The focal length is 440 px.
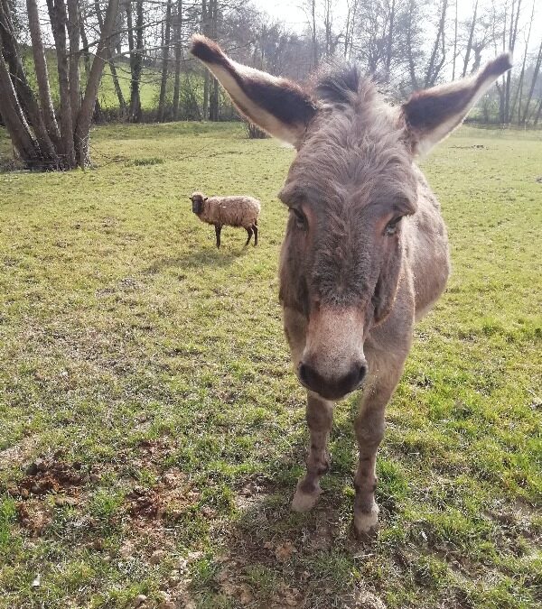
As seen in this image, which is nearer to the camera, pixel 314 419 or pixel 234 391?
pixel 314 419

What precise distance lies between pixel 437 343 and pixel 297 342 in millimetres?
3574

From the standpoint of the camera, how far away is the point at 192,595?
2717mm

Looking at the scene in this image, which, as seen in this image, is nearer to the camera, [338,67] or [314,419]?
[338,67]

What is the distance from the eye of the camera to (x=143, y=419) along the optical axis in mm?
4223

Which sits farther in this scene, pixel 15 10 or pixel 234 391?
pixel 15 10

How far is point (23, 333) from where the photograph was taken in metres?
5.55

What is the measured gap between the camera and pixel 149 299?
6594 mm

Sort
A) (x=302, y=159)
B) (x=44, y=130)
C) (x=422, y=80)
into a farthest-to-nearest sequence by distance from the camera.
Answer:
(x=422, y=80)
(x=44, y=130)
(x=302, y=159)

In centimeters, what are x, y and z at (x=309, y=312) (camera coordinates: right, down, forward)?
(18, 4, 200)

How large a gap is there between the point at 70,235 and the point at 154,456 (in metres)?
6.68

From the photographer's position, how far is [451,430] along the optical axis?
4156 millimetres

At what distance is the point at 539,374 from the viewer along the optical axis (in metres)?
5.10

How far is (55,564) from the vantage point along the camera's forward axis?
2.87 m

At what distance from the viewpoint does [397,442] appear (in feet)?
13.1

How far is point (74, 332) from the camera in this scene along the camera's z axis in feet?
18.6

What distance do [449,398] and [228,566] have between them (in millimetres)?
2894

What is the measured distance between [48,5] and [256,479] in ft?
64.8

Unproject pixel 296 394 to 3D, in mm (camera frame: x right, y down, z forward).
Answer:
(273, 959, 4621)

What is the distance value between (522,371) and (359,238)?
4.38 meters

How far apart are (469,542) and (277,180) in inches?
556

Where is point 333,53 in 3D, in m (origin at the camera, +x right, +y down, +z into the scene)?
(0.40, -1.60, 2.77)

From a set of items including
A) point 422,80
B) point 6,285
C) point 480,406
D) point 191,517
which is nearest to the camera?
point 191,517
